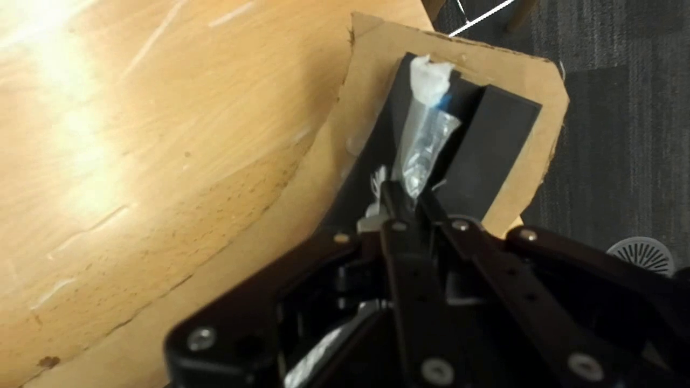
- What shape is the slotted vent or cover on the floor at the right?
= Round
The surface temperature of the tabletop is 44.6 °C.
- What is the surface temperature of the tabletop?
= 44.6 °C
- What's the length of the vector from the surface at [644, 265] to the spot at [493, 145]? Report lengths in centimeters. Round it. Number only.
= 135
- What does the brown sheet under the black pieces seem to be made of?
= It seems to be made of cardboard.
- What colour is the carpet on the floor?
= The carpet is dark grey.
